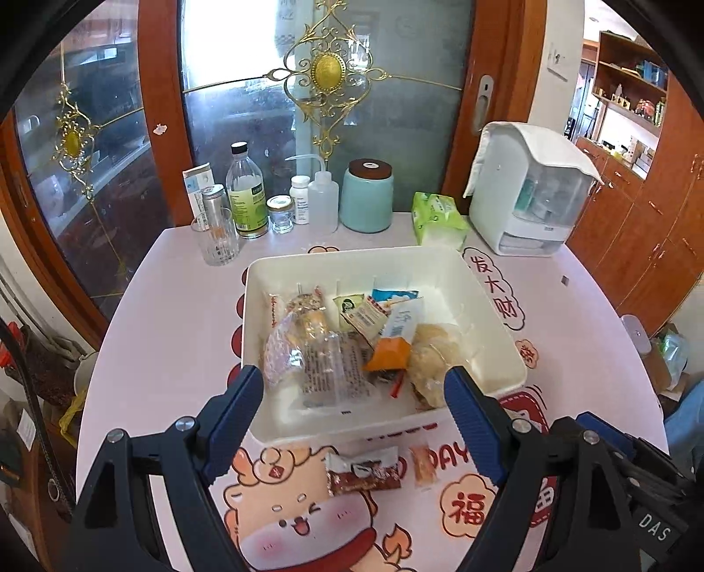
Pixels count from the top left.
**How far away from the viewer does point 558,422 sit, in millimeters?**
It's 104 millimeters away.

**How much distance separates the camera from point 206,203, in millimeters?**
Somewhere near 466 millimeters.

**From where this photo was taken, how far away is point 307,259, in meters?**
It's about 0.377 meters away.

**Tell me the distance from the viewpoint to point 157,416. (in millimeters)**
278 millimeters from the camera.

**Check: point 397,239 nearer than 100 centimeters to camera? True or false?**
True.

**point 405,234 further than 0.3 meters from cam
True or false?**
True.

